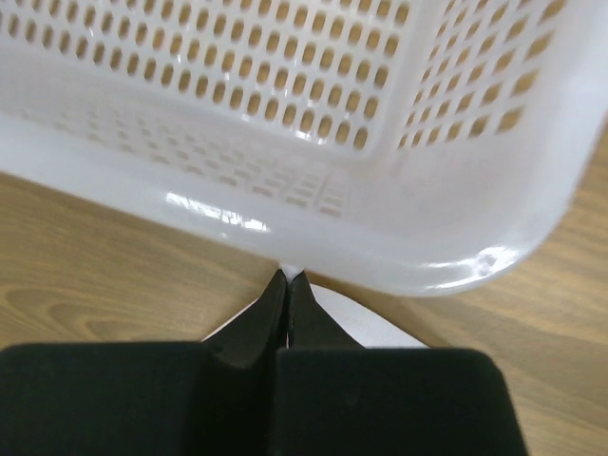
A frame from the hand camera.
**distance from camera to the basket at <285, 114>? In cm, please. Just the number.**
19.1

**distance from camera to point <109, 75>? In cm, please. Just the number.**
19.0

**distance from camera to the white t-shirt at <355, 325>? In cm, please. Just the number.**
19.7

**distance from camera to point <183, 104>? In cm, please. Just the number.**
18.9

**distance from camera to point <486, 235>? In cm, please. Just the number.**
9.0

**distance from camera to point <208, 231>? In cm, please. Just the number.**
9.5

